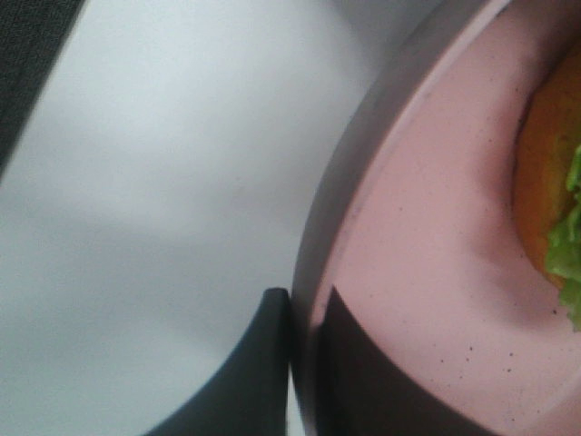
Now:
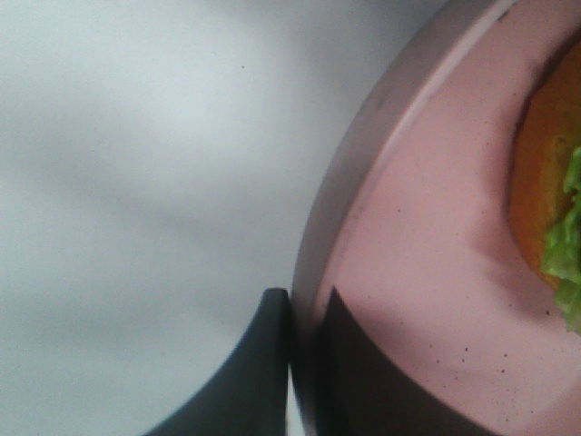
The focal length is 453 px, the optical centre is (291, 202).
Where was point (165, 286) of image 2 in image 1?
hidden
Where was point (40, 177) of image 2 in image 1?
[201, 220]
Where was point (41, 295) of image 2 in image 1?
[190, 322]
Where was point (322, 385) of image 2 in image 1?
on the gripper
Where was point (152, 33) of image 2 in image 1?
[295, 92]
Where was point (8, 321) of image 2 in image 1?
[163, 348]
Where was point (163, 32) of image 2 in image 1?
[303, 91]
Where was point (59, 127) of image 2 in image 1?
[220, 177]
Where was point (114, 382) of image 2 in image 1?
hidden
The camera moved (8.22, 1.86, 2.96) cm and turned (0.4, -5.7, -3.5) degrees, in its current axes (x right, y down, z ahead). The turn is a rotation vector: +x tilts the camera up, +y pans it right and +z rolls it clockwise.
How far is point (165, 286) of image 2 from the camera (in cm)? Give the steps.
Match in image 1: hidden, so can't triangulate
Depth by eye ≈ 23.1 cm
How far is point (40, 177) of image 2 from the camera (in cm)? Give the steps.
Match in image 1: (201, 220)
Lens distortion: small
With the camera's turn undone = (201, 220) rotated by (-0.4, 5.7, 3.5) degrees = (246, 219)
Parallax in x = 246 - 40 = 206 px
Pixels from centre = 246 - 291 = -45 px
Depth = (focal length * move right - pixels from centre * move ahead) / parallax = (453 * 8.22 - (-45) * 2.96) / 206 = (3723.66 - (-133.2)) / 206 = 3856.86 / 206 = 18.7 cm
